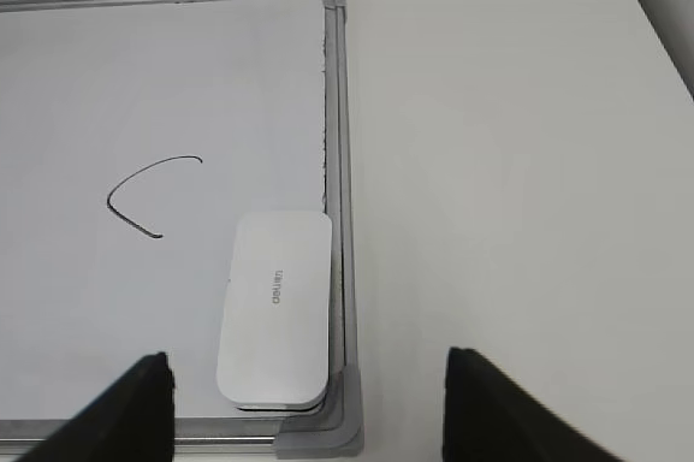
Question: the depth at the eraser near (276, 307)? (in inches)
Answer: The depth is 13.7 inches.

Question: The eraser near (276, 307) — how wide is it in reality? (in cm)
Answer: 6.3 centimeters, roughly.

